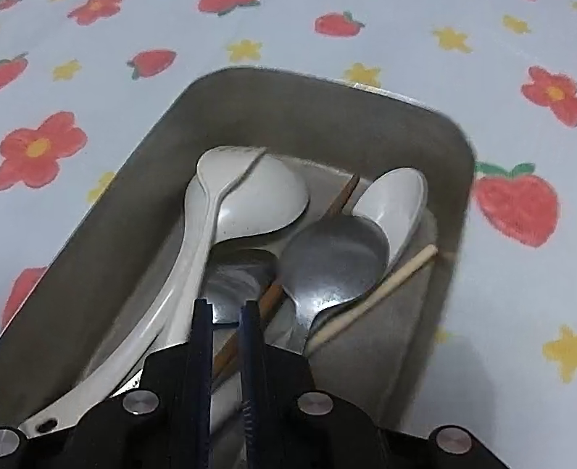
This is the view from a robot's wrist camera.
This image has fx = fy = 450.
Input: What's the difference between how far the pale chopstick at 378,297 is and how far the metal tray at 81,268 is from the camera (cm)? Just the number.
Output: 3.1
Input: how far away is the metal spoon at 335,257 from the camera in this shot
In cm, please. Just the number.
Output: 17.7
Input: Depth-wise, point 251,420 or the large white spoon at 255,196: which comes first?
Output: point 251,420
Input: Which is farther away in this picture, point 192,30 or the smaller white spoon at 396,196?
Output: point 192,30
Input: Please report the distance between the lens and point 315,306. In cm, please. Just the number.
Output: 17.2
Input: Would you say point 360,260 sits under 9cm away from the camera?
Output: No.
Input: What's the camera's distance to point 225,109 (cm)? Just the number.
Output: 19.7
